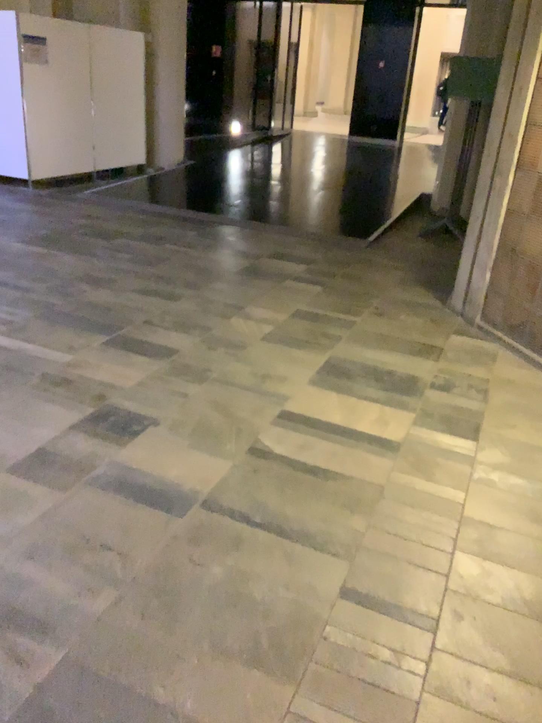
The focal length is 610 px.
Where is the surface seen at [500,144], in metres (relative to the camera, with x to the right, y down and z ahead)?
(1.44, -1.32, 3.81)

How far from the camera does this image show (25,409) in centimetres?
278

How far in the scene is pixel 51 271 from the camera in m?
4.68

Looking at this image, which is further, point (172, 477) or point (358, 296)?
point (358, 296)

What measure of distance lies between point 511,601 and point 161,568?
1129mm

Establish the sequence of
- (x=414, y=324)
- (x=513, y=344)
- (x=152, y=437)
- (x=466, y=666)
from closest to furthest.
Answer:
1. (x=466, y=666)
2. (x=152, y=437)
3. (x=513, y=344)
4. (x=414, y=324)

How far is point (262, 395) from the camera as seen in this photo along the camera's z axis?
3086 millimetres

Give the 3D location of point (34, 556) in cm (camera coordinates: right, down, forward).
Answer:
(-76, 65, 194)

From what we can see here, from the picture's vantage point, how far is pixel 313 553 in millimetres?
2072

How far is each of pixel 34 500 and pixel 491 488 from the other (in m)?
1.79

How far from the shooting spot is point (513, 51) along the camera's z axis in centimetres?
371

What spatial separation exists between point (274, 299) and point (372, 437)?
1.86 m

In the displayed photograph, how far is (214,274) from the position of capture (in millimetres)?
4879

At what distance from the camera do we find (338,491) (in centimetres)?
240

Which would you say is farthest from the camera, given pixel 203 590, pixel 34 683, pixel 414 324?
pixel 414 324

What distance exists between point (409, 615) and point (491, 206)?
113 inches

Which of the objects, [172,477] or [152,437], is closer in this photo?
[172,477]

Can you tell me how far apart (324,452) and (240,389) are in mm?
654

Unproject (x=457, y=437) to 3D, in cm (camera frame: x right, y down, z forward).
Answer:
(88, 39, 283)

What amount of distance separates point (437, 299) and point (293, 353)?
1.63 meters

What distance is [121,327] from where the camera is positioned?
375 cm

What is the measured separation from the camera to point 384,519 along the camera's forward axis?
226cm

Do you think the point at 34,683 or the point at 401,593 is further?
the point at 401,593
